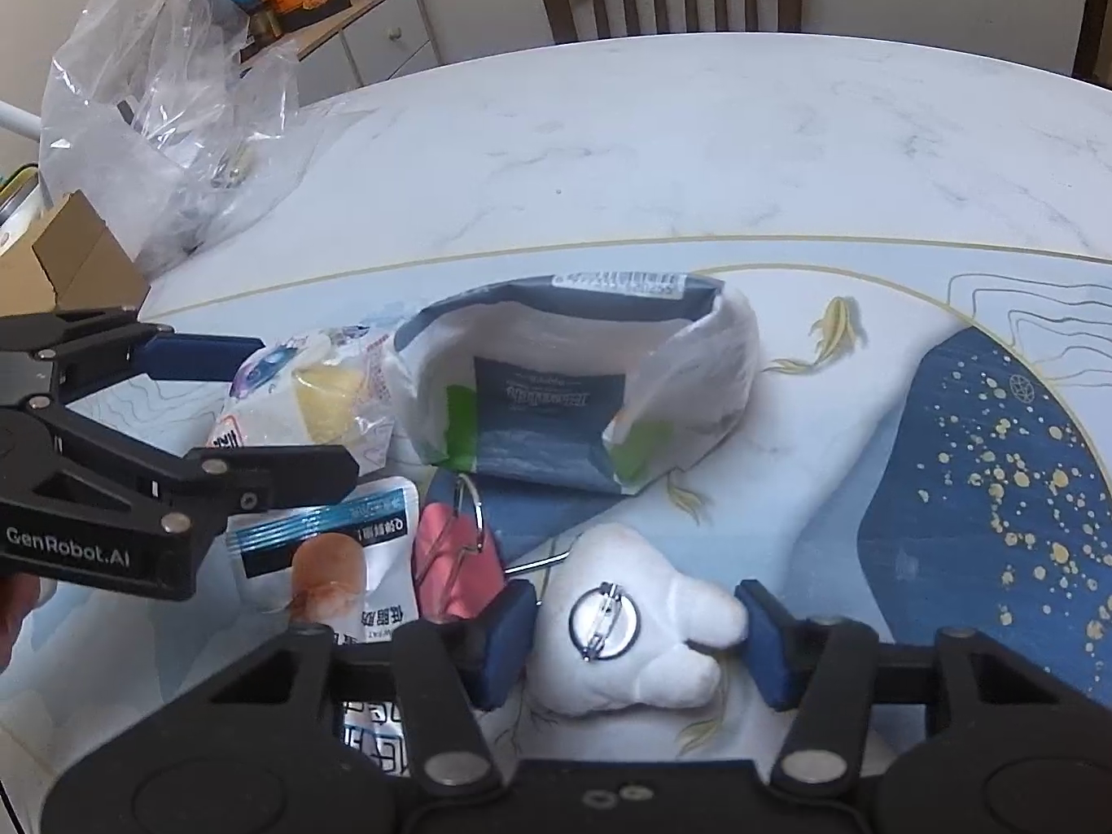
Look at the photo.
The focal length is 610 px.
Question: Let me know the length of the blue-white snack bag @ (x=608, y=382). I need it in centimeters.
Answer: 10.5 cm.

